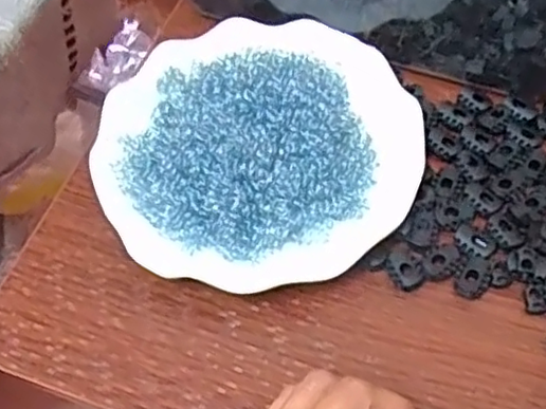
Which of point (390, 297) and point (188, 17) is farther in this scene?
point (188, 17)

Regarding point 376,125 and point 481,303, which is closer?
point 481,303

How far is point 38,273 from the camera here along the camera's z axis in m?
0.377

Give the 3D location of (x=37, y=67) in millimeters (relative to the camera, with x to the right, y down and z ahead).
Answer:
(-193, -113, 557)

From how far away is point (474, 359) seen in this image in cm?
34.5

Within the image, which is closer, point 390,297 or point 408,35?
point 390,297

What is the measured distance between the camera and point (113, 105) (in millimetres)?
399

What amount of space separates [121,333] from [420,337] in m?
0.157

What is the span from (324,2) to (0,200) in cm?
33.1

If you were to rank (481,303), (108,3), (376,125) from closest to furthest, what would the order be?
(481,303) → (376,125) → (108,3)

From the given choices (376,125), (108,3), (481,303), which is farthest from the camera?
(108,3)

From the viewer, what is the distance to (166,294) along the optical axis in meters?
0.366

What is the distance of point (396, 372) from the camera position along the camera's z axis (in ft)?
1.138

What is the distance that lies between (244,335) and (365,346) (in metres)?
0.063

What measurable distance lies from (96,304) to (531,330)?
22.9 cm

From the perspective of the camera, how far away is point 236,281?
1.158 feet

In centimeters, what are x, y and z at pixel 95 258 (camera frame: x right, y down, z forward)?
(-9.9, 3.0, 38.0)

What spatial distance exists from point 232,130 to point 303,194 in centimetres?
5.3

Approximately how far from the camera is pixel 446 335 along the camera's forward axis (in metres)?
0.352

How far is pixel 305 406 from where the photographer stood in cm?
29.4

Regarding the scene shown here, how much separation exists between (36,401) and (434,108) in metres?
0.662

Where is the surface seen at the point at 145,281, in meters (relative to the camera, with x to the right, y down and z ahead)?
(-0.070, 0.042, 0.370)

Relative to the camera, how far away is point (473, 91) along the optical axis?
0.419 metres
